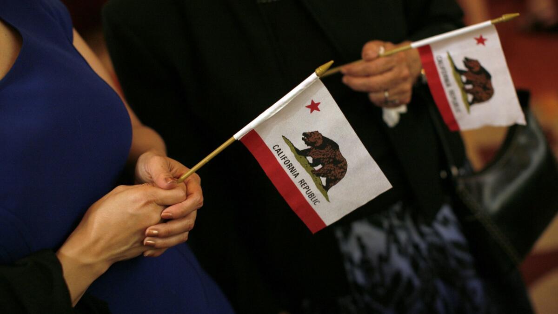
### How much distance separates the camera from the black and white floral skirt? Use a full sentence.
The photo places the black and white floral skirt at a depth of 100.0 cm.

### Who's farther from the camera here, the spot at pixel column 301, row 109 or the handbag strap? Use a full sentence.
As for the spot at pixel column 301, row 109 and the handbag strap, the farther away is the handbag strap.

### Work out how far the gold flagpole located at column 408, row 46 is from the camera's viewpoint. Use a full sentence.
The distance between the lens and the gold flagpole located at column 408, row 46 is 84.1 cm.

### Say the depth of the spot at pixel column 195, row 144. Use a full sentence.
Measured from the camera, the spot at pixel column 195, row 144 is 95.6 cm away.

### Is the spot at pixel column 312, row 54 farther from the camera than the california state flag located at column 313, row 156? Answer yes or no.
yes

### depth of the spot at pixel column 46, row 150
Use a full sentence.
The z-distance from the camera to the spot at pixel column 46, row 150 is 70.9 cm.

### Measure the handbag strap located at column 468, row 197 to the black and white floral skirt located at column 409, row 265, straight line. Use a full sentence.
In the real scene, the handbag strap located at column 468, row 197 and the black and white floral skirt located at column 409, row 265 are separated by 12.2 cm, point to point.

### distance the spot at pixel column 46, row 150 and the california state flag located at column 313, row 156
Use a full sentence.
The Euclidean distance from the spot at pixel column 46, row 150 to the california state flag located at column 313, row 156 measures 25.8 cm.

